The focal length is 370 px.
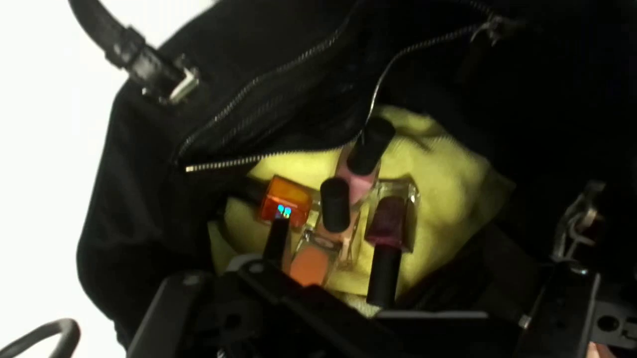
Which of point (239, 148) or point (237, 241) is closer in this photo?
point (239, 148)

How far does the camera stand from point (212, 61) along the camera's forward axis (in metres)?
0.17

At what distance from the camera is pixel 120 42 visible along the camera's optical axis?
0.488 ft

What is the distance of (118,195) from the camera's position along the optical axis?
0.535ft

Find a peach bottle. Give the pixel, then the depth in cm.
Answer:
(346, 239), 25.0 cm

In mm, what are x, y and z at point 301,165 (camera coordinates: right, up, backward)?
(-14, 11, -260)

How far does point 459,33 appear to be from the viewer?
17.7cm

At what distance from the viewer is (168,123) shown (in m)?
0.18

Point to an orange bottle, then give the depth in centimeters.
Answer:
(286,193), 26.2 centimeters

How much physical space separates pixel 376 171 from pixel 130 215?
0.457ft

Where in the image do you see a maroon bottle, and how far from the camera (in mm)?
[390, 221], 230 mm

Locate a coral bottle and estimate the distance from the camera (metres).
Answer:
[310,265], 0.258 metres

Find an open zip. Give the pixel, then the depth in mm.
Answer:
(224,162), 203 mm

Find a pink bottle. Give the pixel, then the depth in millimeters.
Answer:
(354,188), 228 millimeters

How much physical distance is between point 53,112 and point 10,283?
0.28 m

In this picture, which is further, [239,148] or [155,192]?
[239,148]

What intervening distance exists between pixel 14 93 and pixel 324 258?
0.29 meters

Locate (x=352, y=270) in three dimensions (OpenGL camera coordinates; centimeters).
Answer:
(2.4, -6.7, -27.2)

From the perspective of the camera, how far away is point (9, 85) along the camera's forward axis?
0.30 meters

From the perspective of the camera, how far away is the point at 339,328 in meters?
0.08

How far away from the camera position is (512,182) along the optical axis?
248 mm

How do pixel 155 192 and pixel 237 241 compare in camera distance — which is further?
pixel 237 241

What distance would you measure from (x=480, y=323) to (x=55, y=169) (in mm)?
379
